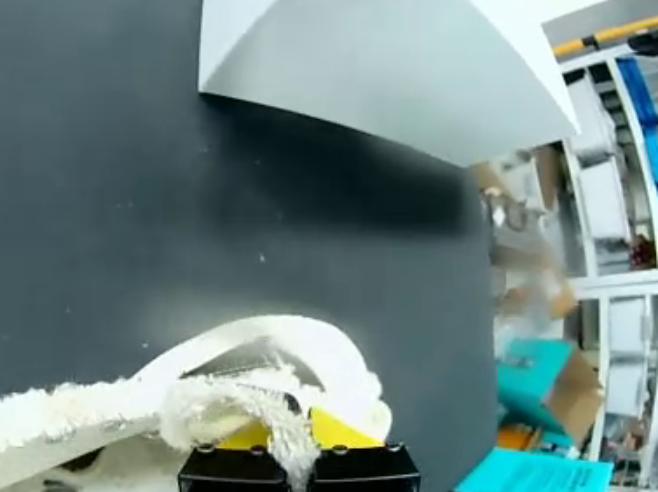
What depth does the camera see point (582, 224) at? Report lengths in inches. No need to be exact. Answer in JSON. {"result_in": 64}
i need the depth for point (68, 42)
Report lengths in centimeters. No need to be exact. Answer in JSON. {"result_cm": 15}
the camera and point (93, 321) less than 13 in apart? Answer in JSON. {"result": true}
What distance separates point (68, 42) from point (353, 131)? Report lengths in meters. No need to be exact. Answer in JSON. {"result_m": 0.21}
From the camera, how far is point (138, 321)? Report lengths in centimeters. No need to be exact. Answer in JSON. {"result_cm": 16}
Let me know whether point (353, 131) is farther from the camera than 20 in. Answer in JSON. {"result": false}
